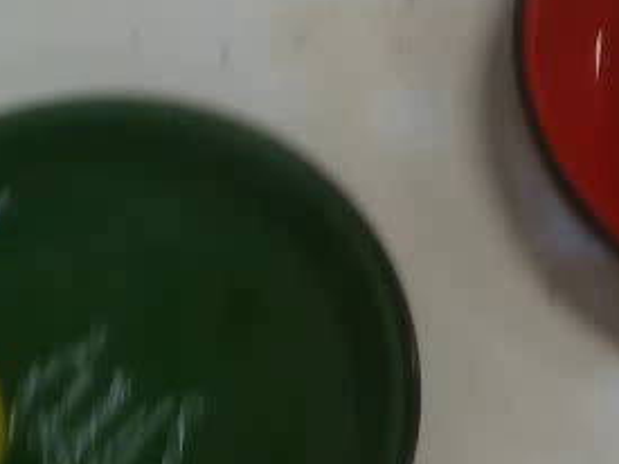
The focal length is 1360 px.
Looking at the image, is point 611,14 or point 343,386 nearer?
point 343,386

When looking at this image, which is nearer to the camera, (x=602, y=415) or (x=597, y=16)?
(x=602, y=415)

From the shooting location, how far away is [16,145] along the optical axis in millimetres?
480

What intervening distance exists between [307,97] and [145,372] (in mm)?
120

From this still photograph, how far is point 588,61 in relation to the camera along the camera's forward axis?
18.81 inches

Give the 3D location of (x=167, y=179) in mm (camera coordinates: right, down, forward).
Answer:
(-48, -18, 475)

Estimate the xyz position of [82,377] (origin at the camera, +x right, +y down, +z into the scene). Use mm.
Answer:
(-75, 48, 456)

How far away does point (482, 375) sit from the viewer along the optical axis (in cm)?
43.6

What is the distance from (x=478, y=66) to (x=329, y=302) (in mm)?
114

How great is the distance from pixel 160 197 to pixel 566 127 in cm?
14.0

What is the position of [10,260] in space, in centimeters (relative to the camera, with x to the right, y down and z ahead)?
(-10.2, 1.0, 47.7)

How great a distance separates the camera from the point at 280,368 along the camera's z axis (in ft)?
1.45

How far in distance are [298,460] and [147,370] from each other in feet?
0.20

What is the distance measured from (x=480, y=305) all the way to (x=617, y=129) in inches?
3.15

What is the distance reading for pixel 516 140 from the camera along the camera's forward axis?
0.48m

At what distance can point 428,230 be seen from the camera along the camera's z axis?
466mm

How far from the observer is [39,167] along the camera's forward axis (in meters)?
0.48

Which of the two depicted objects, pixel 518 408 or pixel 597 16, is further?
pixel 597 16

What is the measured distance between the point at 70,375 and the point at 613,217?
18.5cm

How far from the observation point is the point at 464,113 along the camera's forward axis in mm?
488

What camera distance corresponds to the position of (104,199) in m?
0.48
